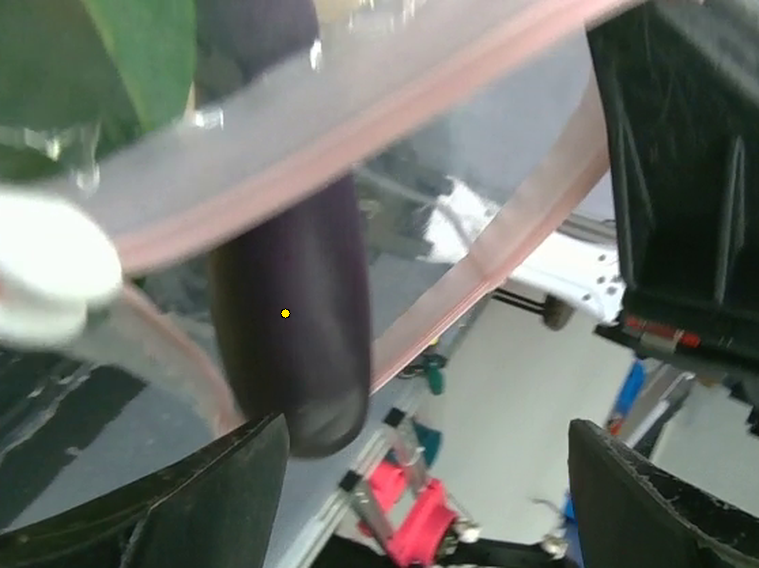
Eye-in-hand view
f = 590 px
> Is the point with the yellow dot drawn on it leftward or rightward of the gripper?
left
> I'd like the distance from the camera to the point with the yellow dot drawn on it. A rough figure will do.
0.15m
